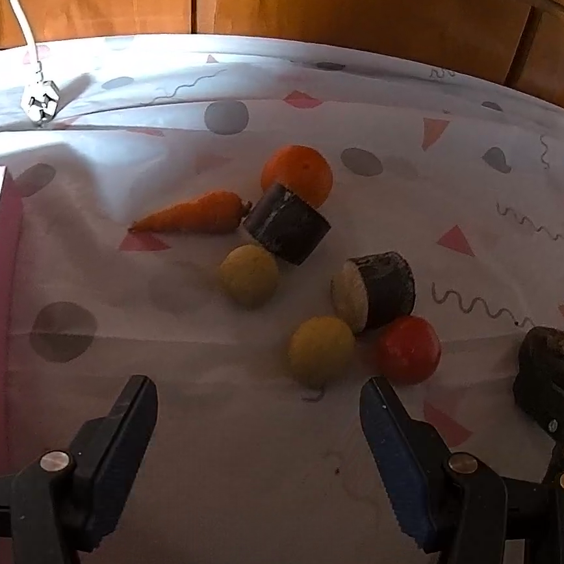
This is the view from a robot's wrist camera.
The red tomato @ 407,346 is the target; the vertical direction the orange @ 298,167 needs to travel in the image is down.
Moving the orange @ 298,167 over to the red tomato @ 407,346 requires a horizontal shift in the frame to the right.
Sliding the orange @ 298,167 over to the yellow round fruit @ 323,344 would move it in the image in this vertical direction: down.
